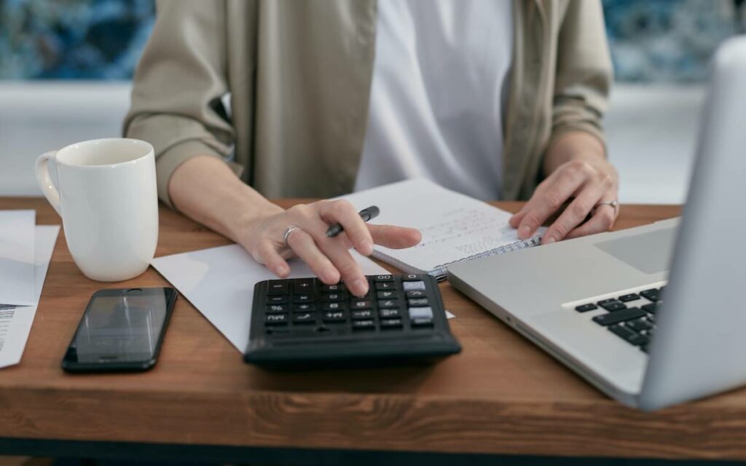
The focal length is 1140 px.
The actual length of the white ceramic mug located at (104, 205) is close to 121 millimetres.
The camera sees the black smartphone located at (120, 330) at a depth of 885 millimetres.
The distance from the black calculator located at (348, 323) to the black smartphone located at (120, 330) is 181 millimetres.
A grasp on the white ceramic mug located at (104, 205) requires a jaw opening of about 83 millimetres.
